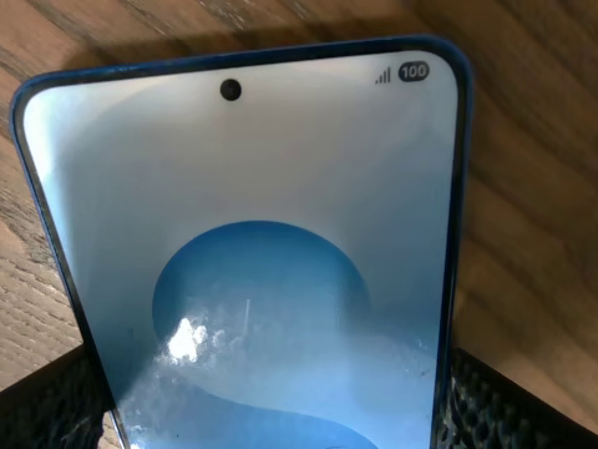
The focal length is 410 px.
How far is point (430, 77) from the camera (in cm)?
6.4
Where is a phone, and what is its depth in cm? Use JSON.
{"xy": [246, 175], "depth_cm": 7.0}
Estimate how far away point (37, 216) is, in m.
0.085
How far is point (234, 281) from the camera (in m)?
0.077
